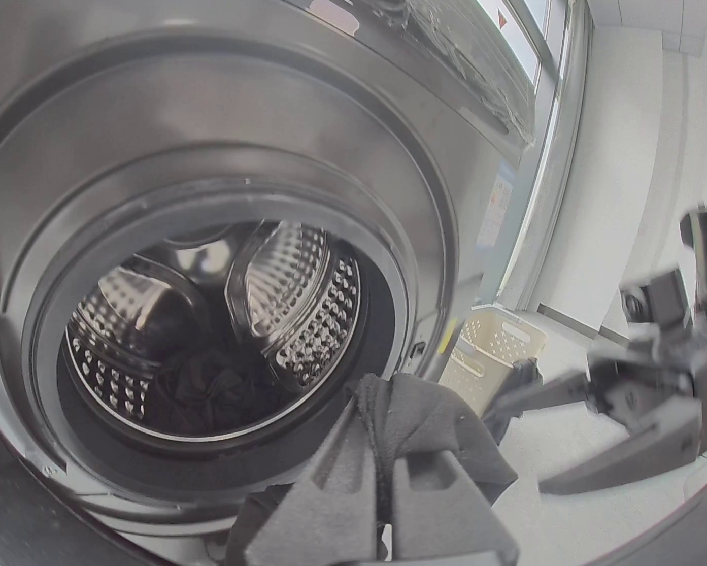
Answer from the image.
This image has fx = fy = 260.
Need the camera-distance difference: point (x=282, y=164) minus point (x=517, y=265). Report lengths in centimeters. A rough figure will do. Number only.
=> -169
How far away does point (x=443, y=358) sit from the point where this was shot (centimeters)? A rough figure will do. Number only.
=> 36
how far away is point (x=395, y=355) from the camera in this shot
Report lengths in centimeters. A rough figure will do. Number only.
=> 28
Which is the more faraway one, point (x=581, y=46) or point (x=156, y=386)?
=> point (x=581, y=46)
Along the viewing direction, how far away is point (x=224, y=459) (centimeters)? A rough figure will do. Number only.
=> 27
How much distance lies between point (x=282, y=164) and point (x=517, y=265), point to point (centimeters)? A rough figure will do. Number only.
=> 215
